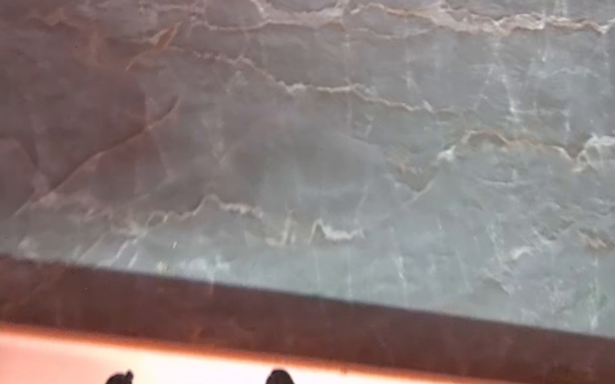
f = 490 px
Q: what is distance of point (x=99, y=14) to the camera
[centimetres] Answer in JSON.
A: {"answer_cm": 12.7}
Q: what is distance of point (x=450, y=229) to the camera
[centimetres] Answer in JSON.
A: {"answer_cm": 17.0}
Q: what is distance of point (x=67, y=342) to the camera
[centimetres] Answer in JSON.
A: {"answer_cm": 12.9}
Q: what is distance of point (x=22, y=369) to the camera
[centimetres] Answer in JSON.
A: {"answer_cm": 12.6}
